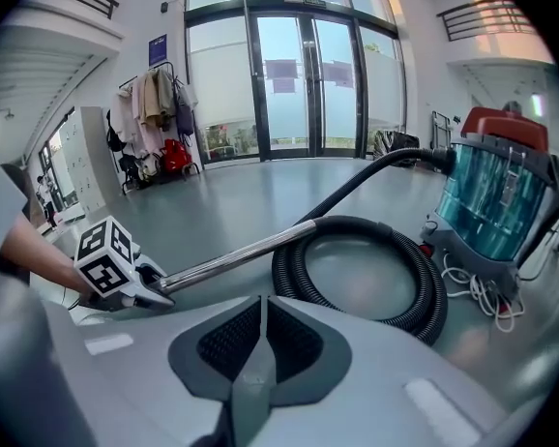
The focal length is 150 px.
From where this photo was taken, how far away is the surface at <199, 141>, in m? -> 1.903
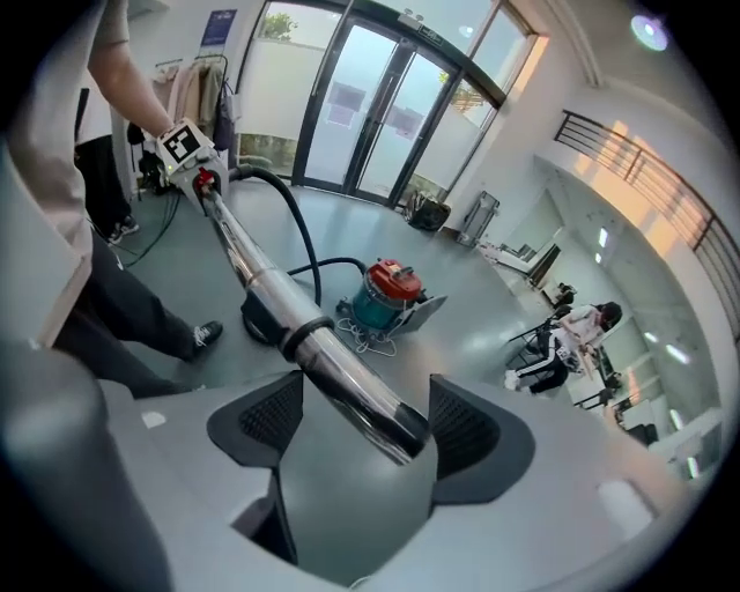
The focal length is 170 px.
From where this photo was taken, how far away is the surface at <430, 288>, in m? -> 1.777
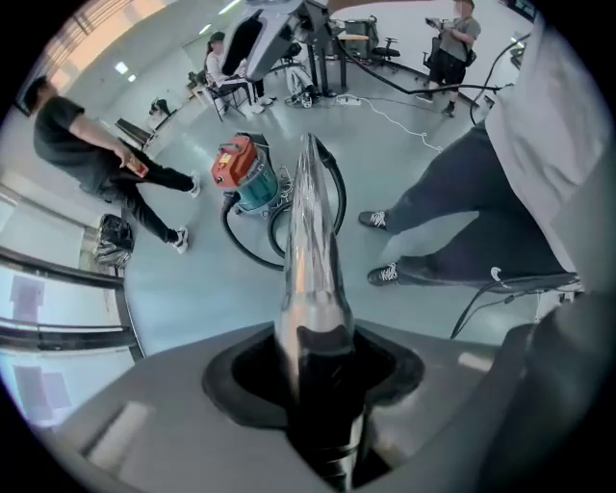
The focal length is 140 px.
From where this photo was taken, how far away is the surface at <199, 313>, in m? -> 0.886
